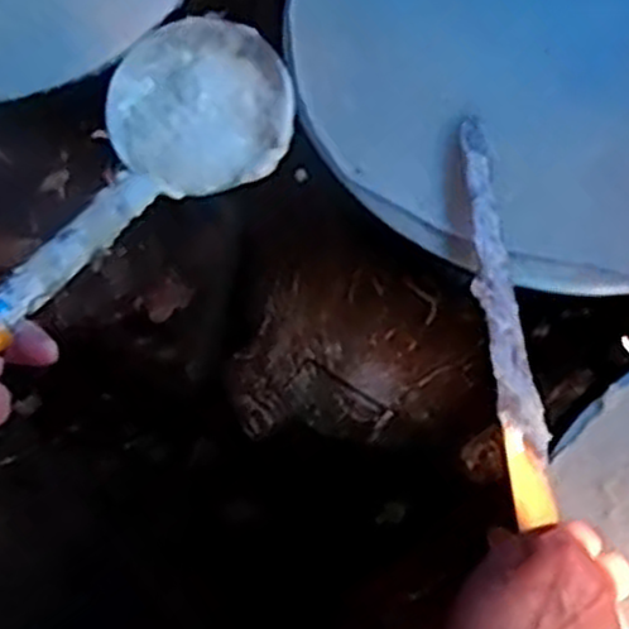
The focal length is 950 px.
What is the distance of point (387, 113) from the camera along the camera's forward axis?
67.1 cm

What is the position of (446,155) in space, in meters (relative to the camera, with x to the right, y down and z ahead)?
(0.087, -0.105, 0.651)

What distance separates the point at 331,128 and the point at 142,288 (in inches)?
17.62

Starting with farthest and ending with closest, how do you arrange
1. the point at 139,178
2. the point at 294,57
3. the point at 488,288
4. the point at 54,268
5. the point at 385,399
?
the point at 385,399
the point at 294,57
the point at 488,288
the point at 139,178
the point at 54,268

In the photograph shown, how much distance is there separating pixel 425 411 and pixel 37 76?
0.483 metres

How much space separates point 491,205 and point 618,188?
109 millimetres

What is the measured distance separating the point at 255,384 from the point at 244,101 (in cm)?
61.3

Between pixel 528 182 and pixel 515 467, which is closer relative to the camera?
pixel 515 467

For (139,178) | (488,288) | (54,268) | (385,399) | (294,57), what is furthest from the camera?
(385,399)

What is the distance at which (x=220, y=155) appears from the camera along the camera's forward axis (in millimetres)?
516

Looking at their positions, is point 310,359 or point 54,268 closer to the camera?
point 54,268

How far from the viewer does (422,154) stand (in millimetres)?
656

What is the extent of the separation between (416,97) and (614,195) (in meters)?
0.150

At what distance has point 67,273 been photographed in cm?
43.8

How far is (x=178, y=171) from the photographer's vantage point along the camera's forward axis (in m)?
0.512

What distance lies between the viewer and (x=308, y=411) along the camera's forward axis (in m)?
1.082

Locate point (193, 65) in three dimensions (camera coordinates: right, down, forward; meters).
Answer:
(-0.068, -0.141, 0.540)

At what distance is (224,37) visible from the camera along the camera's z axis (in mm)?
533

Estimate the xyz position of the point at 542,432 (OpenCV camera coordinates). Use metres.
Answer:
(0.129, 0.068, 0.556)

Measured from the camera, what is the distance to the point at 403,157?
65.6 centimetres

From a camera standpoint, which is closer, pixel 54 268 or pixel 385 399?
pixel 54 268

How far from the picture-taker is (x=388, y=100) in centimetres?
67.7

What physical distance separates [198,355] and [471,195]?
68.2 centimetres
